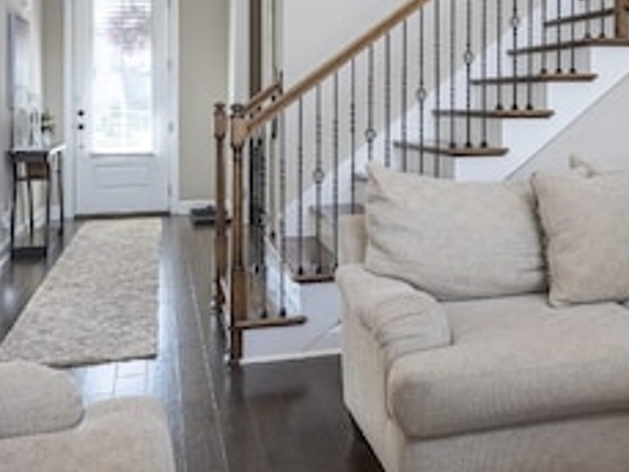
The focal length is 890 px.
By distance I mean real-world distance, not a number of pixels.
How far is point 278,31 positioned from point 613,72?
2.14 metres

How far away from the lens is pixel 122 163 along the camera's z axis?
9.36 m

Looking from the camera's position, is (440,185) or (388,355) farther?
(440,185)

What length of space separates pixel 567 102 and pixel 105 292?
9.73ft

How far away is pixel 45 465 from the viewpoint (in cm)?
193

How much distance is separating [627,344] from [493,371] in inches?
17.0

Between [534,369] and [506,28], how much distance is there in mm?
3577

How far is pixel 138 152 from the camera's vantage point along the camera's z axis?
30.9 feet

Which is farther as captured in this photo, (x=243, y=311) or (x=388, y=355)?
(x=243, y=311)

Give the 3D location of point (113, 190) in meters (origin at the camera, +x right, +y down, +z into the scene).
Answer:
(-1.90, -0.50, 9.37)

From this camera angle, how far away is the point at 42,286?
5959 millimetres

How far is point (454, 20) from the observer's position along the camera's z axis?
5417mm

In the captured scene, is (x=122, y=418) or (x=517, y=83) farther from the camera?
(x=517, y=83)

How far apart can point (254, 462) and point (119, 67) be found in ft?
22.4

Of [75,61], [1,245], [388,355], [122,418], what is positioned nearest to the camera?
[122,418]

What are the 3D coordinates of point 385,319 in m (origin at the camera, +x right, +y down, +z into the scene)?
(0.22, 0.23, 2.65)

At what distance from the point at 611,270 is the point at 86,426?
170cm

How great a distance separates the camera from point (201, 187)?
31.4ft

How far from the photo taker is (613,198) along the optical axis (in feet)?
9.93

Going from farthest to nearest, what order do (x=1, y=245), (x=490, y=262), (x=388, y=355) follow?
1. (x=1, y=245)
2. (x=490, y=262)
3. (x=388, y=355)

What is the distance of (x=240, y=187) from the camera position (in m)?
4.13

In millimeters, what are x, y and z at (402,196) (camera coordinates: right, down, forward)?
(307, -139, 3065)

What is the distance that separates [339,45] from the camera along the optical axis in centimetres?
543
